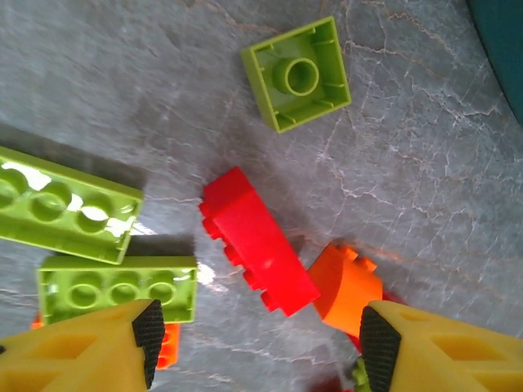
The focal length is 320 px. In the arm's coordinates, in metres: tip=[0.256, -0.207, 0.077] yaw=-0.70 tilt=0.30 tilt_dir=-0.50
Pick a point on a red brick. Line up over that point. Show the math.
Red brick: pixel (257, 240)
Going straight down, the gripper lands at: (234, 252)
Error right in the image: about 0.010 m
Error up in the image: about 0.004 m
Image right, in the arm's axes = (cos(yaw), sin(yaw)) = (cos(-0.70), sin(-0.70)) = (0.765, -0.644)
Image up, in the arm's axes = (-sin(yaw), cos(yaw)) = (0.644, 0.765)
Move = error right * image right + error up * image up = 0.010 * (0.765, -0.644) + 0.004 * (0.644, 0.765) = (0.010, -0.003) m
Target = tip + move = (0.256, -0.207) + (0.010, -0.003) = (0.266, -0.210) m
Length of the move = sqrt(0.010^2 + (-0.003)^2) = 0.010 m
Lined up before moving (within 0.02 m)? 0.010 < 0.02, so yes
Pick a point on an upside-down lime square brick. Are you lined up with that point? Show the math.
Upside-down lime square brick: pixel (298, 75)
Going straight down, the gripper lands at: (234, 252)
Error right in the image: about 0.032 m
Error up in the image: about 0.063 m
Image right, in the arm's axes = (cos(yaw), sin(yaw)) = (cos(-0.70), sin(-0.70)) = (0.765, -0.644)
Image up, in the arm's axes = (-sin(yaw), cos(yaw)) = (0.644, 0.765)
Move = error right * image right + error up * image up = 0.032 * (0.765, -0.644) + 0.063 * (0.644, 0.765) = (0.065, 0.028) m
Target = tip + move = (0.256, -0.207) + (0.065, 0.028) = (0.321, -0.179) m
Length of the move = sqrt(0.065^2 + 0.028^2) = 0.071 m
Lined up (within 0.02 m)? 0.071 >= 0.02, so no
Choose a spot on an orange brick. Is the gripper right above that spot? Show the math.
Orange brick: pixel (347, 282)
Going straight down, the gripper lands at: (234, 252)
Error right in the image: about 0.056 m
Error up in the image: about -0.031 m
Image right, in the arm's axes = (cos(yaw), sin(yaw)) = (cos(-0.70), sin(-0.70)) = (0.765, -0.644)
Image up, in the arm's axes = (-sin(yaw), cos(yaw)) = (0.644, 0.765)
Move = error right * image right + error up * image up = 0.056 * (0.765, -0.644) + (-0.031) * (0.644, 0.765) = (0.023, -0.060) m
Target = tip + move = (0.256, -0.207) + (0.023, -0.060) = (0.279, -0.267) m
Length of the move = sqrt(0.023^2 + (-0.060)^2) = 0.064 m
Lined up (within 0.02 m)? 0.064 >= 0.02, so no
